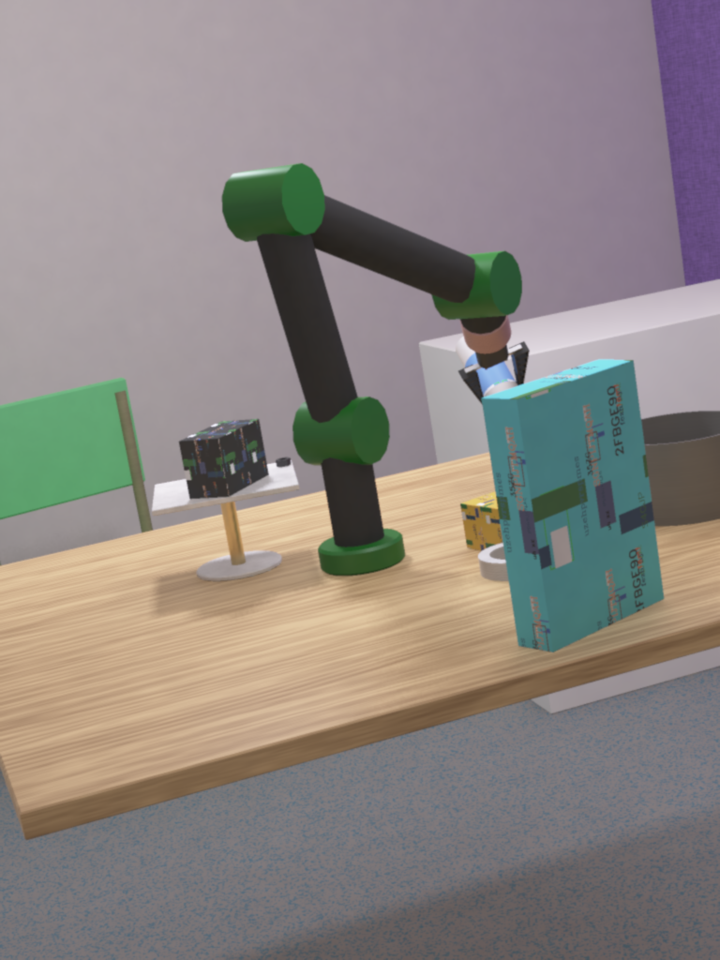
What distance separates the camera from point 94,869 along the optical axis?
3291mm

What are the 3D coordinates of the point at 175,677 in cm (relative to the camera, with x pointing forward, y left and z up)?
(195.2, 21.7, -23.3)

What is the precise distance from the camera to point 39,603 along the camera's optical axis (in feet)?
7.836

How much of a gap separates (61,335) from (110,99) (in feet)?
2.219

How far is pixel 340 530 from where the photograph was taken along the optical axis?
2.273 meters

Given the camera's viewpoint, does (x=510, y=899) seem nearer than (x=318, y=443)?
No

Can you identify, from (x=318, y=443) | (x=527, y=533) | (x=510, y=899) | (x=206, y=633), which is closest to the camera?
(x=527, y=533)

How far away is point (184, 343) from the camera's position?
484.7cm

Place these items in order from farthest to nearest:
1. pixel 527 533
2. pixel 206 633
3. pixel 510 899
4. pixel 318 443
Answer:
pixel 510 899 > pixel 318 443 > pixel 206 633 > pixel 527 533

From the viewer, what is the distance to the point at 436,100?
5153 mm

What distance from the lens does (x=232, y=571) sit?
92.70 inches

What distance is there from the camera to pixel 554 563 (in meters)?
1.812

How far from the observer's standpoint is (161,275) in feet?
15.716

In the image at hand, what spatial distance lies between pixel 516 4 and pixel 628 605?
12.281 ft

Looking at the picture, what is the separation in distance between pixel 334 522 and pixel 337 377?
20.8 cm

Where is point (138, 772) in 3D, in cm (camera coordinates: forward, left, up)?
(167.3, 22.4, -29.5)

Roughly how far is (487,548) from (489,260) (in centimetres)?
42.7

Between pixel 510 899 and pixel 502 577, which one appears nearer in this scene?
pixel 502 577

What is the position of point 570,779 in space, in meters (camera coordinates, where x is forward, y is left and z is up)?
(3.340, -0.425, -0.605)

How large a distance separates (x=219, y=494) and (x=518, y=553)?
0.598 meters

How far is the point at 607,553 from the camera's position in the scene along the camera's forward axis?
1867 millimetres

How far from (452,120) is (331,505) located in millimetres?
3155

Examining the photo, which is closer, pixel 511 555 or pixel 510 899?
pixel 511 555
